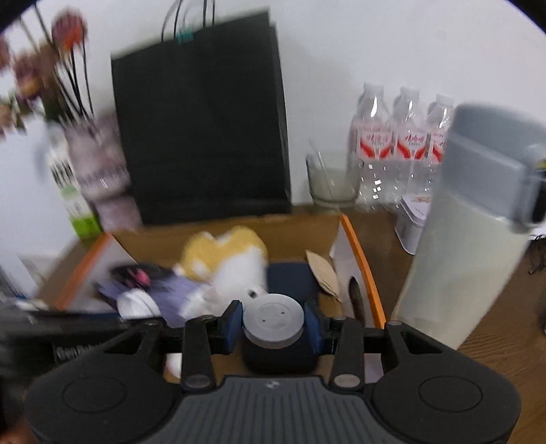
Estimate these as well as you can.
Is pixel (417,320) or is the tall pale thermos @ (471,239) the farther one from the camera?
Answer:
Pixel (417,320) is further away.
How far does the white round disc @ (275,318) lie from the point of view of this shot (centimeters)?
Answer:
Estimated at 13.3 cm.
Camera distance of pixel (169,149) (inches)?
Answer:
I'd estimate 12.5 in.
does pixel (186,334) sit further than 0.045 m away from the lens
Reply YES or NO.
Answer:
YES
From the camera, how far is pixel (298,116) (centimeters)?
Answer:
It's roughly 37.6 cm from the lens.
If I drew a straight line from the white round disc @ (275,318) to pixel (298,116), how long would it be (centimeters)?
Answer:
About 35.1 cm apart.
